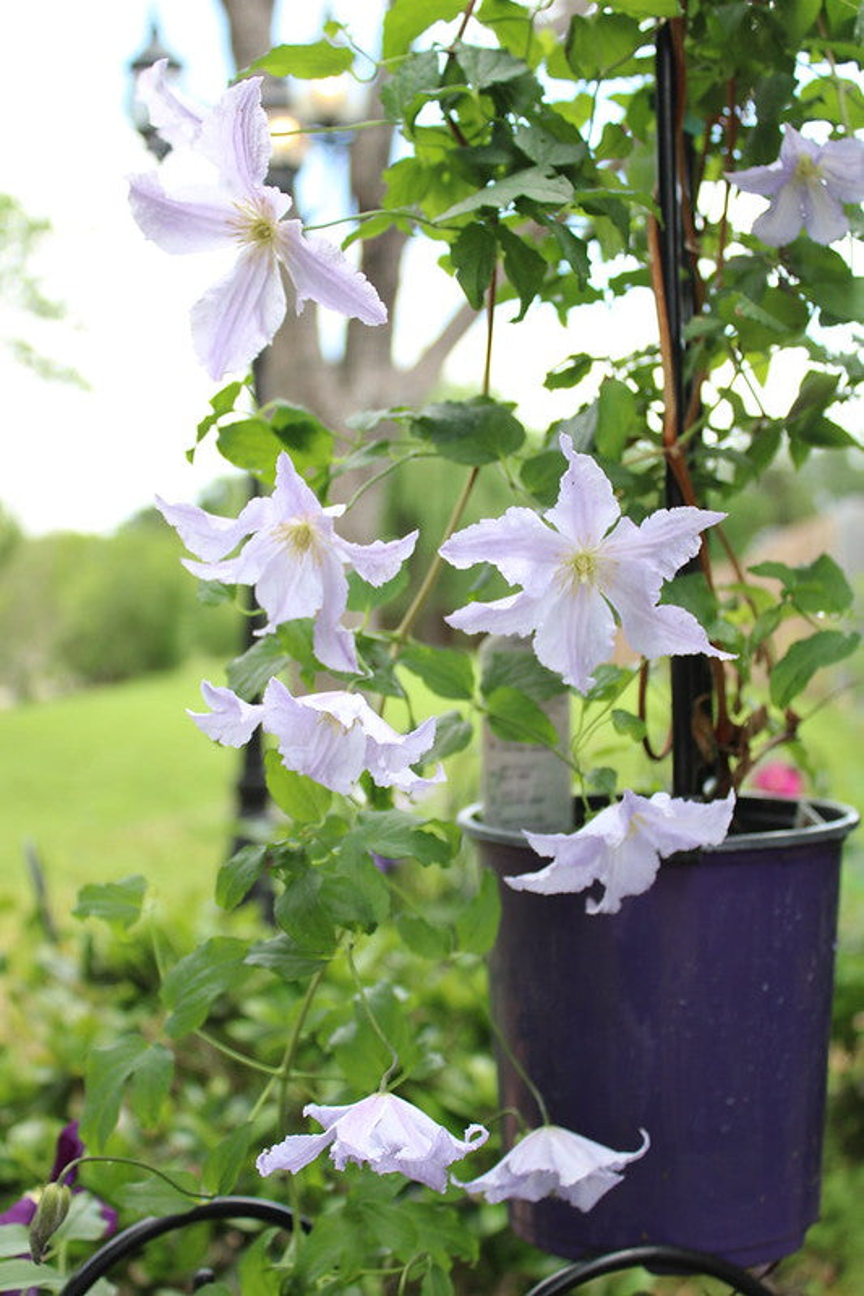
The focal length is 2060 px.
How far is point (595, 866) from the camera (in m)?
0.813
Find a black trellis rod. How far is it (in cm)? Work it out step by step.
Position in the image: (675, 315)
Opposite edges: (662, 23), (688, 795)
Span in the image = sqrt((688 - 662)**2 + (795 - 23)**2) = 772 px
Actual span ~ 34.6 cm
Depth = focal length * actual span / span in the image = 2060 * 34.6 / 772 = 92.3 cm
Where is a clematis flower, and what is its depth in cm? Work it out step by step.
Position in the image: (240, 227)
Opposite edges: (159, 62), (282, 318)
Span in the image = sqrt((282 - 159)**2 + (318 - 62)**2) = 284 px
Actual span ~ 10.7 cm
Depth = focal length * actual span / span in the image = 2060 * 10.7 / 284 = 77.6 cm
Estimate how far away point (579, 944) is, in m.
0.908
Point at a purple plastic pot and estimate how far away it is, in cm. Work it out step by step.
Position in the image: (681, 1034)
Opposite edges: (658, 1241), (743, 797)
Span in the image = sqrt((743 - 658)**2 + (1241 - 797)**2) = 452 px
Actual span ~ 19.9 cm
Depth = focal length * actual span / span in the image = 2060 * 19.9 / 452 = 90.7 cm
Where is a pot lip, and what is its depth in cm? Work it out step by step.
Position in the image: (772, 837)
Opposite edges: (464, 831), (859, 821)
Span in the image = sqrt((859 - 464)**2 + (831 - 821)**2) = 395 px
Actual span ~ 17.9 cm
Depth = focal length * actual span / span in the image = 2060 * 17.9 / 395 = 93.4 cm
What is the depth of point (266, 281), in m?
0.787
